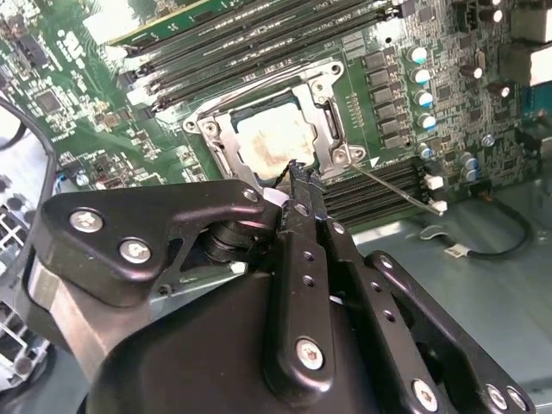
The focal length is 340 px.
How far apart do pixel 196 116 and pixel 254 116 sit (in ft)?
0.12

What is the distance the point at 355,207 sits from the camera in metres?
0.24

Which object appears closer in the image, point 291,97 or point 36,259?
point 36,259

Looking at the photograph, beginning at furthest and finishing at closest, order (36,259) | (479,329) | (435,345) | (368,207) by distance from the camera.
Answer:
(368,207) > (479,329) > (435,345) > (36,259)

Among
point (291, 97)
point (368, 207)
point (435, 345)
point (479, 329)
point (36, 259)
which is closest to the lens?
point (36, 259)

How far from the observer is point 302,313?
0.233ft

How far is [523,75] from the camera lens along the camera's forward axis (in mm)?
178

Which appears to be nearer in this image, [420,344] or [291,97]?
[420,344]

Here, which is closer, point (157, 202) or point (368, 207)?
point (157, 202)

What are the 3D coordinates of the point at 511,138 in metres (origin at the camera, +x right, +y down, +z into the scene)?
(0.154, -0.044, 0.220)

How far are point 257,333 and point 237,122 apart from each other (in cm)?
15.7

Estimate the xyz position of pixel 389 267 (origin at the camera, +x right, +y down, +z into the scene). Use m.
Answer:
(0.038, 0.021, 0.114)

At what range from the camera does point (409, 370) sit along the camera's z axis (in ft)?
0.22

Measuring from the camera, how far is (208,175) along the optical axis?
0.762ft

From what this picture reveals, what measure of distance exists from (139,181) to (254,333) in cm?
19.2

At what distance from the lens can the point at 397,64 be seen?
7.69 inches

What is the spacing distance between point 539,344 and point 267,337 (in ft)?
0.51

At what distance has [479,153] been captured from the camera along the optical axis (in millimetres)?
226

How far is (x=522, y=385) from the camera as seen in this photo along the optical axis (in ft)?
0.47

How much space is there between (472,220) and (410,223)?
0.04m

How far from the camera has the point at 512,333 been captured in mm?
163

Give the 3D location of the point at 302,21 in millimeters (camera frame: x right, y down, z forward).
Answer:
(15, -99, 183)

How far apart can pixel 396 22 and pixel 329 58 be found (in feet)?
0.13
